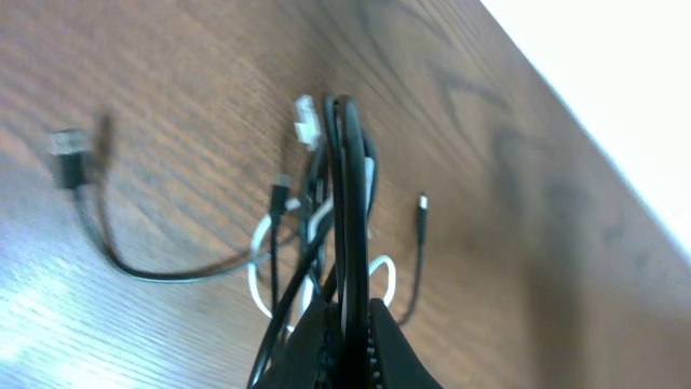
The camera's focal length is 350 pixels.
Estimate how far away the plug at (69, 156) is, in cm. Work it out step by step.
Real size ≈ 3.8 cm
Edge pixels: (69, 129), (69, 189)
Size in pixels = 189 - 129 = 60 px
Distance from the camera = focal length × real size / size in pixels = 350 × 3.8 / 60 = 22.2 cm
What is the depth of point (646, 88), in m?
0.354
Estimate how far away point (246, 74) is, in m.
0.264
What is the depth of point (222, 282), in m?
0.262
